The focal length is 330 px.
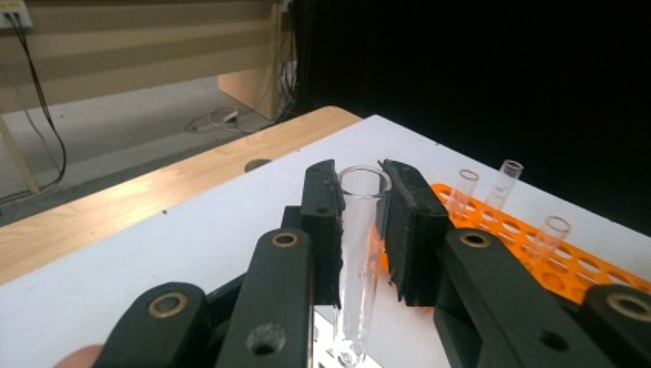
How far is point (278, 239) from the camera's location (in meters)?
0.073

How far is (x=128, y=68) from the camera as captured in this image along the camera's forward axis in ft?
4.381

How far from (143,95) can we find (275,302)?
2363mm

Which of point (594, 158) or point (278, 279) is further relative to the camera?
point (594, 158)

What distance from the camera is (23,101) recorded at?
1.144 meters

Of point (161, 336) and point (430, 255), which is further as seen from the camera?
point (430, 255)

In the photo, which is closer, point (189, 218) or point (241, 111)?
point (189, 218)

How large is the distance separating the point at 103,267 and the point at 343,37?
1.267 m

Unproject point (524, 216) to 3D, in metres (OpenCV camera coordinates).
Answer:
(0.246, 0.041, 0.408)

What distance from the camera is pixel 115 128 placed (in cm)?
172.4

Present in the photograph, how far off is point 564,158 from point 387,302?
3.048 ft

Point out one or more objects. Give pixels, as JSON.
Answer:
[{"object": "clear glass test tube", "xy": [356, 253]}]

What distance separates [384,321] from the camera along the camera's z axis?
282 millimetres

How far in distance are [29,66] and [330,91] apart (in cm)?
107.4

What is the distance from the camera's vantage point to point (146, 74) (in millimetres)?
1400

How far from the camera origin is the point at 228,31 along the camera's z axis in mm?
1551

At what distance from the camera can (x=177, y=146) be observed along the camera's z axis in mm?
1648

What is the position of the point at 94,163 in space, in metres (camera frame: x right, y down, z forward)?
(-1.029, -0.093, 1.476)
